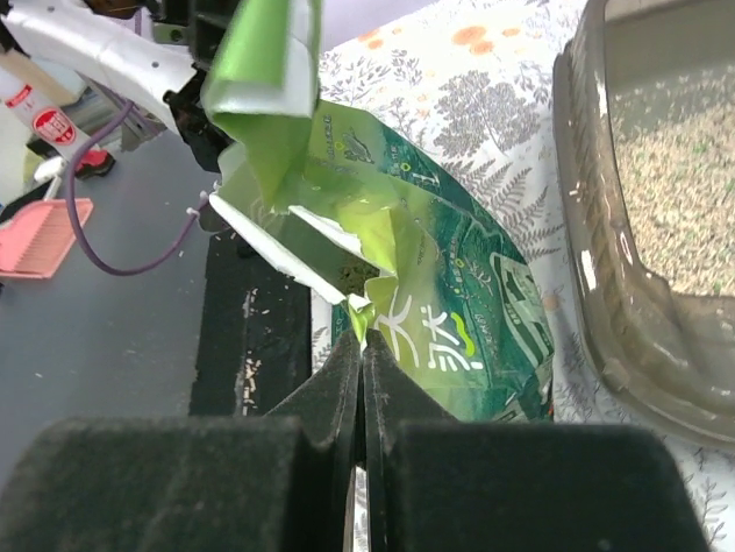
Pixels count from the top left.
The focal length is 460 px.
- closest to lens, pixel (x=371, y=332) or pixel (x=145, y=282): pixel (x=371, y=332)
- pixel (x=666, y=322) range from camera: 22 centimeters
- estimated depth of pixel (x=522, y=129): 45 centimeters
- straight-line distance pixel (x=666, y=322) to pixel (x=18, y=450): 59 centimeters
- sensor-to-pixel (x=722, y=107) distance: 37 centimeters
